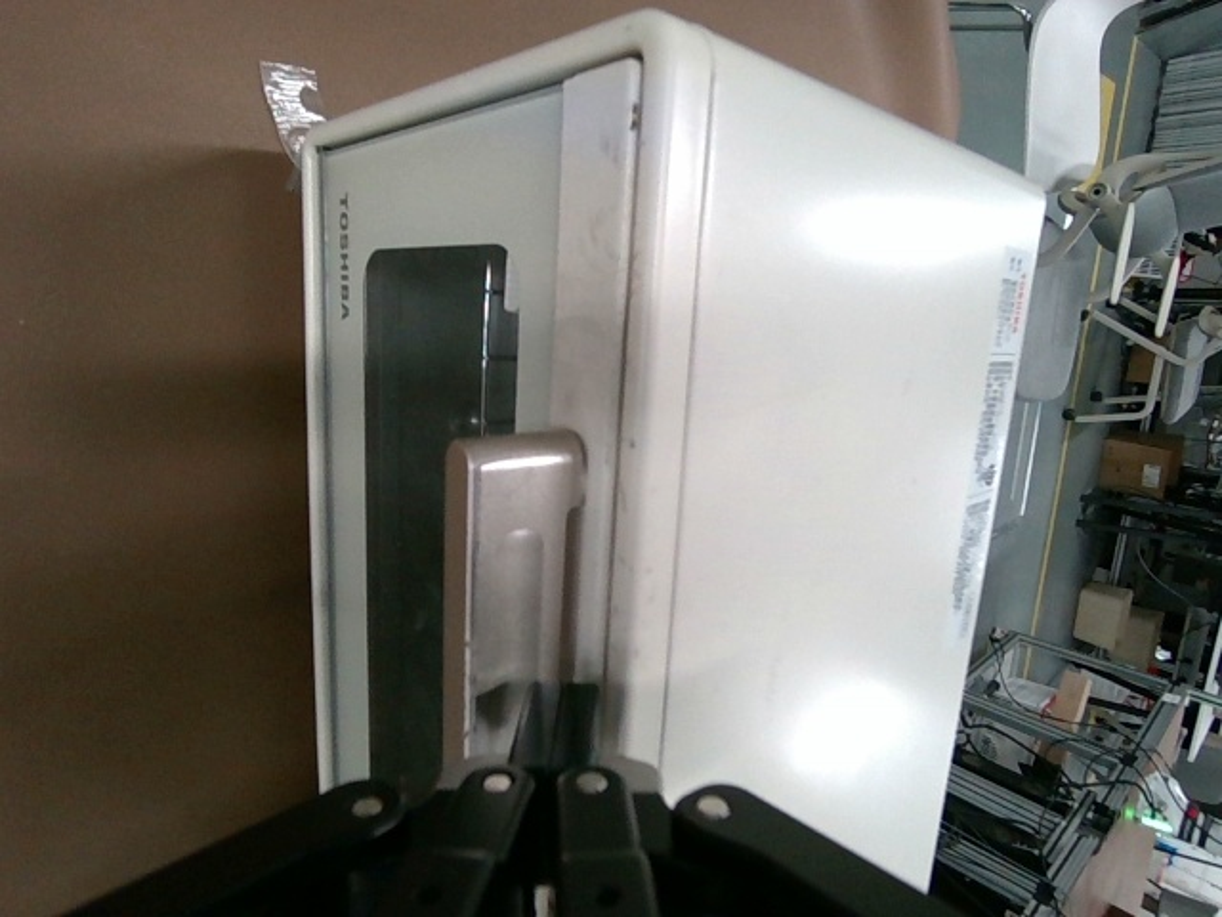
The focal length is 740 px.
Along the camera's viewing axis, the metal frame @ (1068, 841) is 217.0cm out.
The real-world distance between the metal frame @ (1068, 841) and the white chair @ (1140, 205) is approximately 180.0cm.
